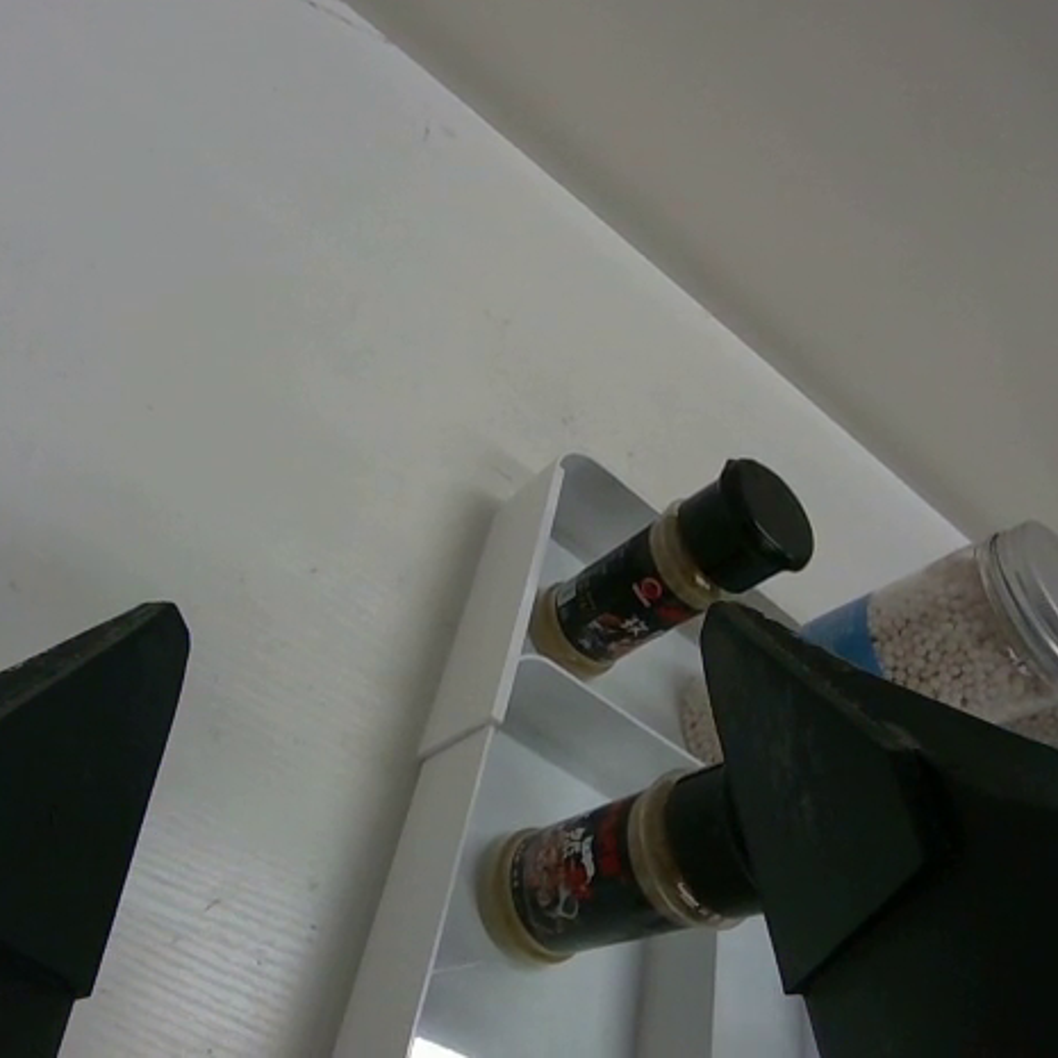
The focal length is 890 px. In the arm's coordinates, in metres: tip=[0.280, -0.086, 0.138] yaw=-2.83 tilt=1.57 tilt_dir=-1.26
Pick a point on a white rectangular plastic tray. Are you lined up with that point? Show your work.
White rectangular plastic tray: at (526, 745)
Spot straight below the gripper: (155, 834)
Gap right in the picture ≈ 0.119 m
Gap up in the picture ≈ 0.055 m
Picture right, in the arm's axes = (cos(yaw), sin(yaw)) = (cos(-2.83), sin(-2.83)) = (-0.952, -0.307)
Picture up, in the arm's axes = (-sin(yaw), cos(yaw)) = (0.307, -0.952)
Move = gap right × picture right + gap up × picture up = 0.119 × (-0.952, -0.307) + 0.055 × (0.307, -0.952) = (-0.096, -0.089) m
Target = tip + move = (0.280, -0.086) + (-0.096, -0.089) = (0.184, -0.175) m
Distance to move = √((-0.096)² + (-0.089)²) = 0.131 m
Lined up (within 0.02 m)? 0.131 ≥ 0.02, so no
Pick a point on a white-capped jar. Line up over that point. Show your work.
White-capped jar: at (1002, 631)
Spot straight below the gripper: (155, 834)
Gap right in the picture ≈ 0.205 m
Gap up in the picture ≈ 0.068 m
Picture right, in the arm's axes = (cos(yaw), sin(yaw)) = (cos(-2.83), sin(-2.83)) = (-0.952, -0.307)
Picture up, in the arm's axes = (-sin(yaw), cos(yaw)) = (0.307, -0.952)
Move = gap right × picture right + gap up × picture up = 0.205 × (-0.952, -0.307) + 0.068 × (0.307, -0.952) = (-0.174, -0.128) m
Target = tip + move = (0.280, -0.086) + (-0.174, -0.128) = (0.106, -0.214) m
Distance to move = √((-0.174)² + (-0.128)²) = 0.216 m
Lined up before moving (within 0.02 m)? 0.216 ≥ 0.02, so no
